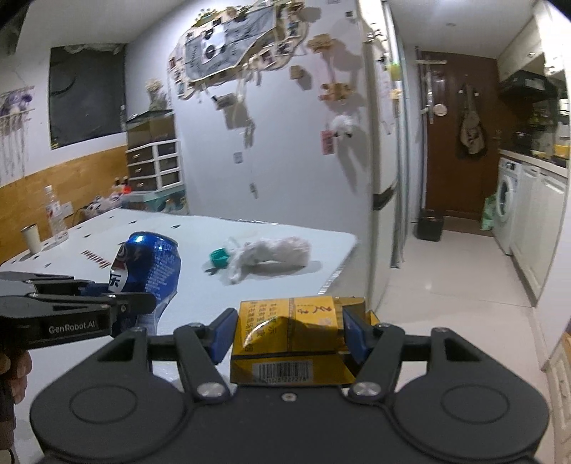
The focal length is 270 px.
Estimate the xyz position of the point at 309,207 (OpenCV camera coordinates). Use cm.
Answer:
(7.9, -18.5, 120.1)

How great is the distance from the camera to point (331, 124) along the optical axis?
3.181 ft

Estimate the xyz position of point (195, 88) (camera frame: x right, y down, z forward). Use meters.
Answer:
(-0.539, -0.892, 1.226)

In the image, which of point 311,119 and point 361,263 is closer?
point 311,119

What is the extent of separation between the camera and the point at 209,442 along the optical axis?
0.128 feet

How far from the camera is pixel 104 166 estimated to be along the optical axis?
57.98 inches

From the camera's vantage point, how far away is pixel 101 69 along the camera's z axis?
1264mm

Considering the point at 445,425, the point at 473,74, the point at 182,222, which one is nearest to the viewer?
the point at 445,425

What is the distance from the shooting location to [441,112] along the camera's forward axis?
2.272 meters

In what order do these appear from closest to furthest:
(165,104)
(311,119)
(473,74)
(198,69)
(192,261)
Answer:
(192,261) → (311,119) → (198,69) → (165,104) → (473,74)

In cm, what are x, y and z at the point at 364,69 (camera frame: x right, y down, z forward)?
(27.9, -69.2, 83.5)

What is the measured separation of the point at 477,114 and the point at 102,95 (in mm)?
3491

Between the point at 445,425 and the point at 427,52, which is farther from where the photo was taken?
the point at 427,52

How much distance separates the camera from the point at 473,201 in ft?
8.103

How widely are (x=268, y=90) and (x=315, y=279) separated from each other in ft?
3.286

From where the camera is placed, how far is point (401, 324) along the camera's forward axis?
1.315m

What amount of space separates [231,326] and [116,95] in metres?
2.234

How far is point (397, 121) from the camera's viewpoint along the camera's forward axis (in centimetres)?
124.8

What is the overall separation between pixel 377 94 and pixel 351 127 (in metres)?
0.191

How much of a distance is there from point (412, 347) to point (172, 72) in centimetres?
178.4

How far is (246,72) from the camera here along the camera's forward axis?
1.057 meters

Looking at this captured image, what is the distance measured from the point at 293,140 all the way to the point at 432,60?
2325 mm

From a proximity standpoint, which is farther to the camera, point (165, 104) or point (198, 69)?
point (165, 104)
